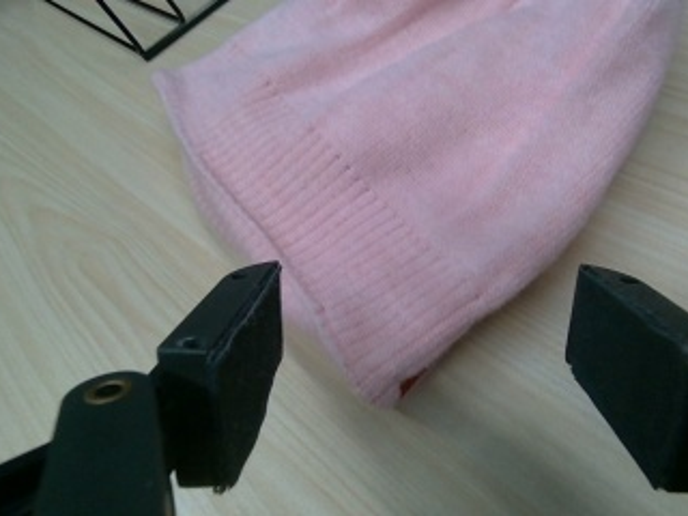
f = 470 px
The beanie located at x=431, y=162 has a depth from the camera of 166 mm.
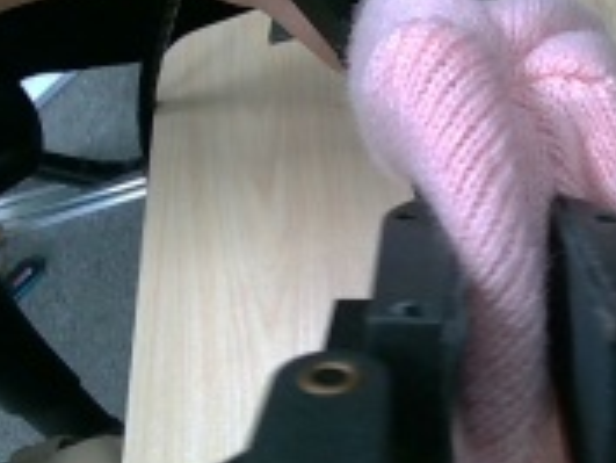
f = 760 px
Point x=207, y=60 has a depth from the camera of 454 mm.
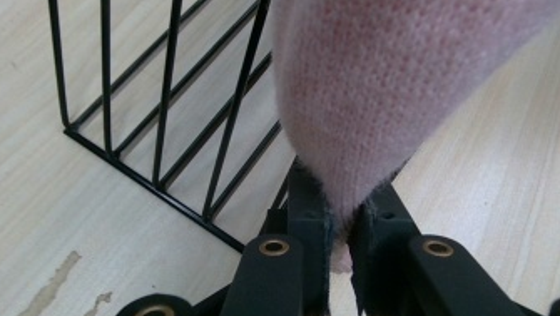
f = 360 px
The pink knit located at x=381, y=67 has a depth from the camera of 66 mm.
